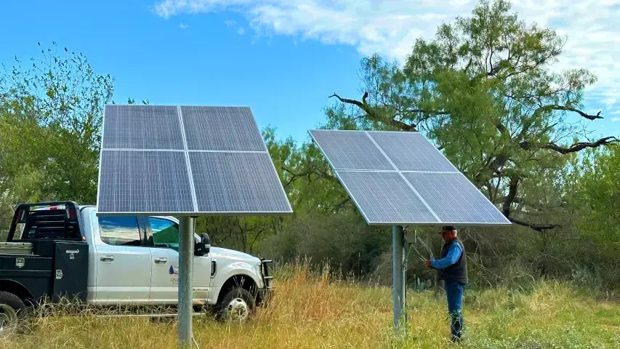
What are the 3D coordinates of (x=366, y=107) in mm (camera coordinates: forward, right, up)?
(23391, 2093, 2482)

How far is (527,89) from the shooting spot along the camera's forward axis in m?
21.1

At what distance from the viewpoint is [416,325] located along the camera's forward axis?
8.96m

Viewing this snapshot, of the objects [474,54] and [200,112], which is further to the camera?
[474,54]

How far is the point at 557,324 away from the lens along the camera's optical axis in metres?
10.7

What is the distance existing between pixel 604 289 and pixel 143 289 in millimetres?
13120

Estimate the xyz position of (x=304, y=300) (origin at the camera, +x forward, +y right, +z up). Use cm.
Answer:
(1124, -9, -224)

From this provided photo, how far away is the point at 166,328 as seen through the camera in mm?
8562

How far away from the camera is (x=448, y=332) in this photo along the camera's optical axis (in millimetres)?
8750

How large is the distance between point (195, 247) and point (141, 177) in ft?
7.16

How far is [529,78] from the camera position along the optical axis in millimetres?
21562

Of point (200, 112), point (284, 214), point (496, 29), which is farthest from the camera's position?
point (496, 29)

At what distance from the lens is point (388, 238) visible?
2319 centimetres

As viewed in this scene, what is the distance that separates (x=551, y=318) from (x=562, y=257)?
7828 millimetres

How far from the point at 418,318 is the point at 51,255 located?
5532mm

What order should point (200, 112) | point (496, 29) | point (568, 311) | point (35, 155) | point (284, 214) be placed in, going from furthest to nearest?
point (496, 29)
point (35, 155)
point (568, 311)
point (200, 112)
point (284, 214)

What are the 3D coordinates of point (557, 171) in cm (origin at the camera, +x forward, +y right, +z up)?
(2075, 809, 11)

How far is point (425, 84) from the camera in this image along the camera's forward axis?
22281mm

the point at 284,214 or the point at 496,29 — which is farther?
the point at 496,29

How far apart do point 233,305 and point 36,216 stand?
3.59 m

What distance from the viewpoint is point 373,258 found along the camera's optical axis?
2331 cm

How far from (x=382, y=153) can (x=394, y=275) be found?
2.21 meters

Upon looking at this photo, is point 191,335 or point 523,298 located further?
point 523,298
